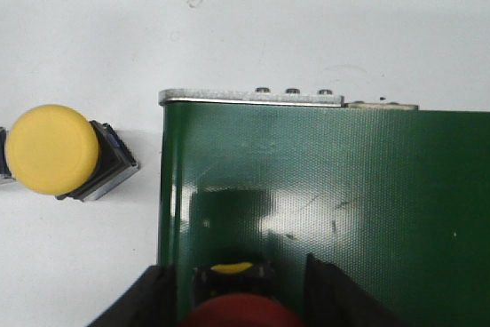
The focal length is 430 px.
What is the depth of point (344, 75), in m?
0.261
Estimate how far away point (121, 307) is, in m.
0.096
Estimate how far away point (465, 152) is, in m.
0.189
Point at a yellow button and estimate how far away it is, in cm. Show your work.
Pixel: (51, 147)
Endpoints: (15, 124), (90, 174)
Size in pixels = sqrt((90 - 15)^2 + (174 - 124)^2) = 90 px
Physical size: about 3.7 cm
Distance from the camera = focal length * physical size / size in pixels = 430 * 3.7 / 90 = 17.7 cm
